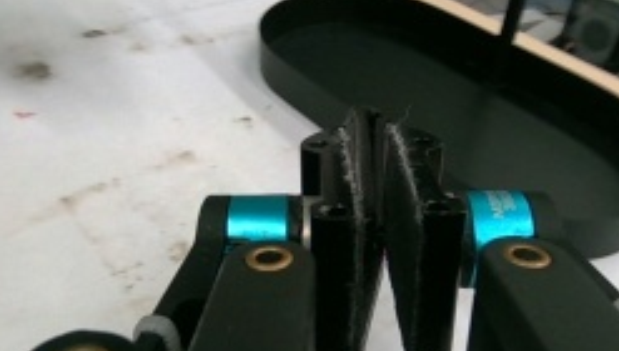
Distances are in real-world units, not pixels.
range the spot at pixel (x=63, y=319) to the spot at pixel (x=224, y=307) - 19.4 centimetres.
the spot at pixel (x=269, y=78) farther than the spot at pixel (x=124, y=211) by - 9.6 centimetres.
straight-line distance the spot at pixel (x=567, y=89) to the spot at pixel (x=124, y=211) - 28.8 centimetres.
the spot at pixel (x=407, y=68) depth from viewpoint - 41.2 centimetres.
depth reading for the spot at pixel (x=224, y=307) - 6.4 centimetres.
